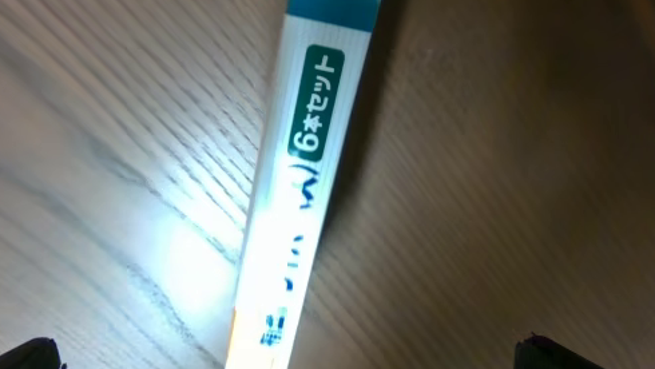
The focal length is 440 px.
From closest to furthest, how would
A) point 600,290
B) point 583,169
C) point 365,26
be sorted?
point 365,26
point 583,169
point 600,290

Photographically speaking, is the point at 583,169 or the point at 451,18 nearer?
the point at 451,18

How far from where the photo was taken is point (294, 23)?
10.5 cm

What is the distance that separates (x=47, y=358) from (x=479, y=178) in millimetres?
175

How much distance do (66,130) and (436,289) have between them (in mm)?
192

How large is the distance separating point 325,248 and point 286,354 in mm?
77

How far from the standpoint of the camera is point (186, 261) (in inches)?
8.41

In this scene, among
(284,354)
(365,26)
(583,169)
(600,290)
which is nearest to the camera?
(365,26)

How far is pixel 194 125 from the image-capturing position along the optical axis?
190 millimetres

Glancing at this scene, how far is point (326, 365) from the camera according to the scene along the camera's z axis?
0.236 meters

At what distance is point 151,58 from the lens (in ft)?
0.591

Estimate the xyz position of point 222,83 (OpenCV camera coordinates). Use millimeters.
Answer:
(-45, -43, 184)

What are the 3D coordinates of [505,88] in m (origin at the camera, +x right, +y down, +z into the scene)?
(0.074, -0.039, 0.186)

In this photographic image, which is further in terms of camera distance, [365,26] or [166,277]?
[166,277]

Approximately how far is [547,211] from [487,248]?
31 mm

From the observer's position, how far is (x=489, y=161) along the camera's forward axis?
197 mm

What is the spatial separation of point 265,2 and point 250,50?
0.063 ft

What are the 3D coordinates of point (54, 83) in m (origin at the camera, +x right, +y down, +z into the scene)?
(-0.120, -0.044, 0.184)

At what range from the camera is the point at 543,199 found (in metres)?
0.203

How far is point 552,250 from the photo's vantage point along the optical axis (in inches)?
8.33

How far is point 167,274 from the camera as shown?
0.709ft

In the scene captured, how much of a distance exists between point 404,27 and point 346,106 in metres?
0.084

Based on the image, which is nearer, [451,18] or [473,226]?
[451,18]
